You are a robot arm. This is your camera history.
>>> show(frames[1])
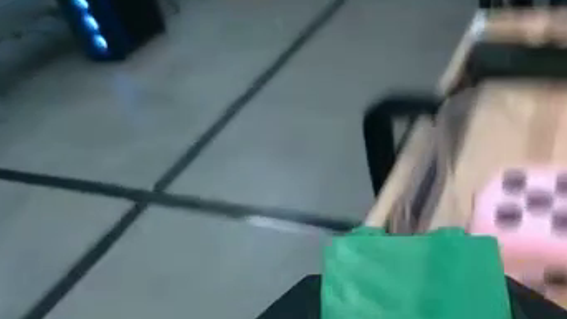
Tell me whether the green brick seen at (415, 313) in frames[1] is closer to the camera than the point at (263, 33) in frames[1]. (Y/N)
Y
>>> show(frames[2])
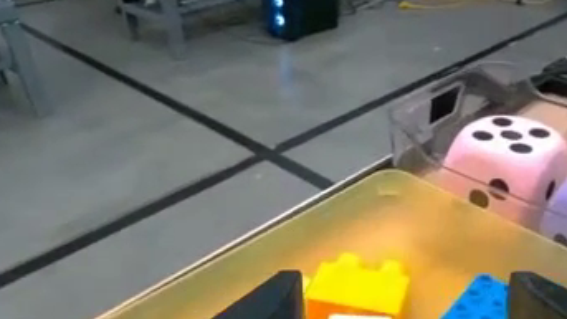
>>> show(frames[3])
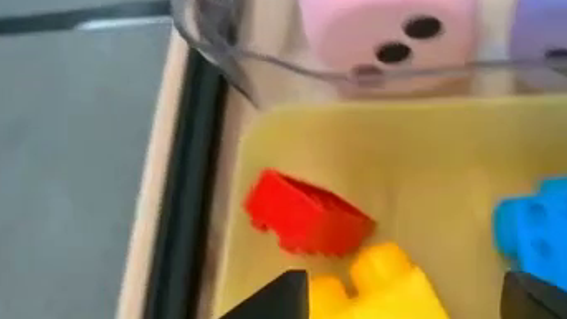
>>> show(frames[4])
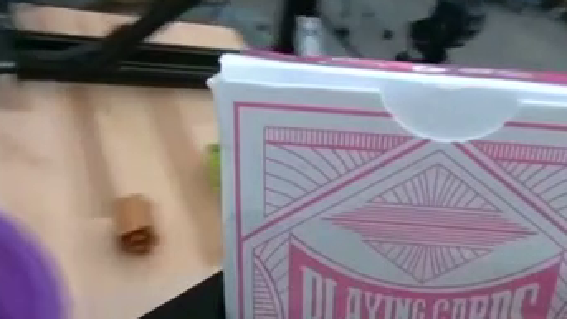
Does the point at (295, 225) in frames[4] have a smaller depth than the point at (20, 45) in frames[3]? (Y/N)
Y
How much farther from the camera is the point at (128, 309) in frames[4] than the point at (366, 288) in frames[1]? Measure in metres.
0.30m
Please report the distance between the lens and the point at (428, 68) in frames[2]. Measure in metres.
3.11m
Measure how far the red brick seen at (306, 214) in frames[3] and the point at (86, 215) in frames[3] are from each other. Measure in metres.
1.30m
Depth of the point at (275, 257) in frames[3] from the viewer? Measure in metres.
0.23m
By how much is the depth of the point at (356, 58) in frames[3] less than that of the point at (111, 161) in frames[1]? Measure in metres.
2.23m
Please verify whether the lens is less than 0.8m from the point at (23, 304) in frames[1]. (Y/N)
N
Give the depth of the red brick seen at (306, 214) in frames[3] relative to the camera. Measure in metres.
0.21m
